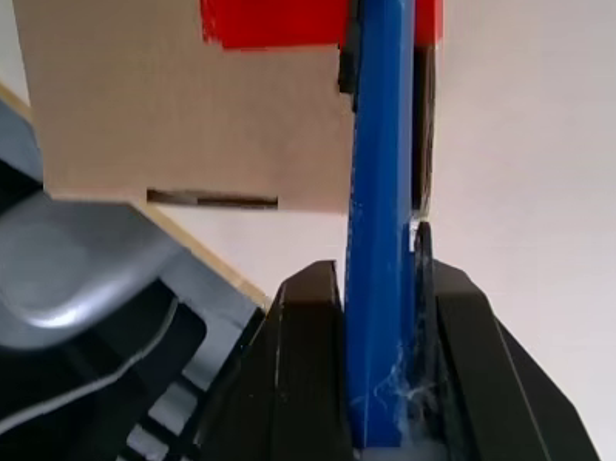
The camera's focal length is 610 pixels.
Query: Which one is more distant from the lens: pixel (68, 321) or pixel (227, 199)?
Result: Pixel (68, 321)
Query: Tell me the distance from the viewpoint to pixel (162, 151).
Result: 15.6 cm
Query: Is pixel (528, 258) in front of pixel (224, 413), as seen from the camera? Answer yes or no.
Result: No
Query: What's the distance from my viewpoint to pixel (85, 134)?
Result: 15.8 cm
Query: What depth would a depth sensor at the camera report for pixel (363, 356)?
Result: 6.6 cm
Query: Distance between pixel (224, 413) and pixel (68, 321) please
Result: 35.2 cm
